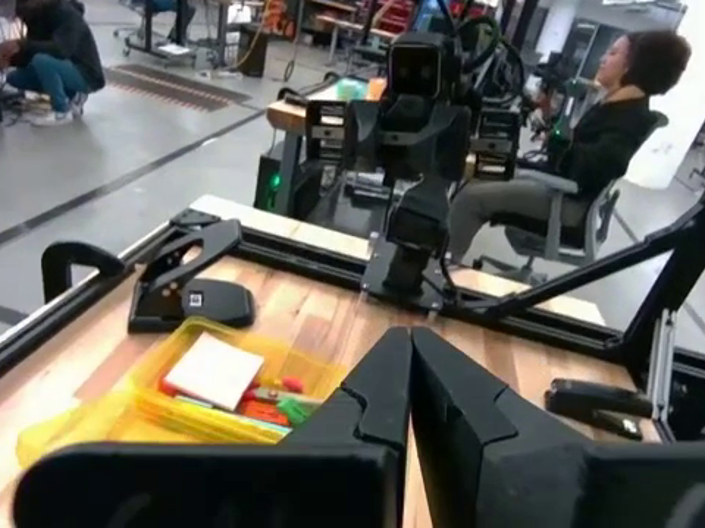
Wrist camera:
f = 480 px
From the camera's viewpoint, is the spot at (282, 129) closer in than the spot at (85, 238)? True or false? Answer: True.
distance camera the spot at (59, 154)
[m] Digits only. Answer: 3.1
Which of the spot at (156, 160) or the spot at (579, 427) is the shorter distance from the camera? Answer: spot at (579, 427)
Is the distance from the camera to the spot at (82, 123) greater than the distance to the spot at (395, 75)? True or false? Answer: True.
